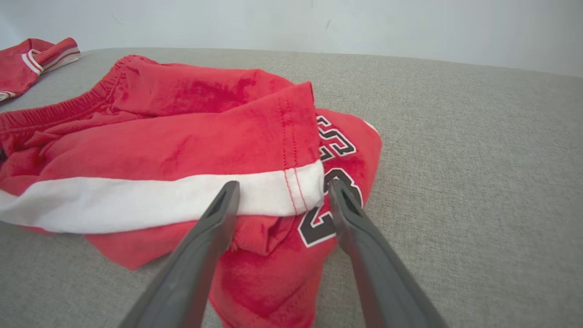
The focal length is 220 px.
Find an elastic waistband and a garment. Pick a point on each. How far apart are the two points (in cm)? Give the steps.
Elastic waistband: at (75, 110), depth ≈ 19.3 cm
Garment: at (126, 154), depth ≈ 12.8 cm
Offset across the image ≈ 10.9 cm
Depth offset = 19.3 − 12.8 = 6.5 cm
Total distance = √(offset across the image² + depth offset²) = √(10.9² + 6.5²) = 12.7 cm
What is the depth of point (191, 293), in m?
0.063
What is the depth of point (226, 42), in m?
0.536
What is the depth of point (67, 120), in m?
0.189
